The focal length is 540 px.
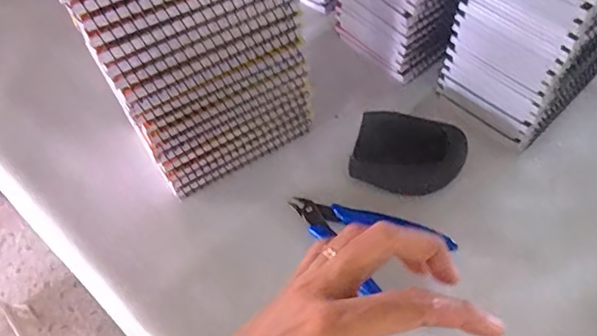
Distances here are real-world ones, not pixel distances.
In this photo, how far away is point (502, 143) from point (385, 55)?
0.411 feet

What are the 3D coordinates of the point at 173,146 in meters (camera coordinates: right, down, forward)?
(-0.090, -0.015, 0.383)

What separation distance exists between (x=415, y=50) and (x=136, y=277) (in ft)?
0.971

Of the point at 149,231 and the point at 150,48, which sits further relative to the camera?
the point at 149,231

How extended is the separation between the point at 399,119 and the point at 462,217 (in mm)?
91

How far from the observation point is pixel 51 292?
1.188 metres

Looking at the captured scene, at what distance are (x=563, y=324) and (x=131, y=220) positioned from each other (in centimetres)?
32.5

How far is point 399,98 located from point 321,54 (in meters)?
0.086

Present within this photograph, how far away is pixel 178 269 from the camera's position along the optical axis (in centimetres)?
39.9

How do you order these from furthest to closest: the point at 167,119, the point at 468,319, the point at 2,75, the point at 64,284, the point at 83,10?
the point at 64,284 > the point at 2,75 > the point at 167,119 > the point at 83,10 > the point at 468,319

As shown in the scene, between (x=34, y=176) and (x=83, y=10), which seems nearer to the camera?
(x=83, y=10)

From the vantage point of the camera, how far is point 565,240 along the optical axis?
0.399 metres

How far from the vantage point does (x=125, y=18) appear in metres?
0.294

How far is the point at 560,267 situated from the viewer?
0.386 metres

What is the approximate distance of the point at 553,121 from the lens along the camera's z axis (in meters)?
0.451

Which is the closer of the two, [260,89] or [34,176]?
[260,89]

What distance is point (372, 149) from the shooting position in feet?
1.386

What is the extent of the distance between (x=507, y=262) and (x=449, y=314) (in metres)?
0.168

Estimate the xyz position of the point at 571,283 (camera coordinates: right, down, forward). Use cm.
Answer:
(19.3, 8.2, 37.9)

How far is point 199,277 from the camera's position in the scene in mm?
395

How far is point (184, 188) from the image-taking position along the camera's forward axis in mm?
421

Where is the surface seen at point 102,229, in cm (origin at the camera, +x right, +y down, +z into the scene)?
(-15.6, 4.9, 42.7)

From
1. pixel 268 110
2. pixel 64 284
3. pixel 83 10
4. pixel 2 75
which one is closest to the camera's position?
pixel 83 10
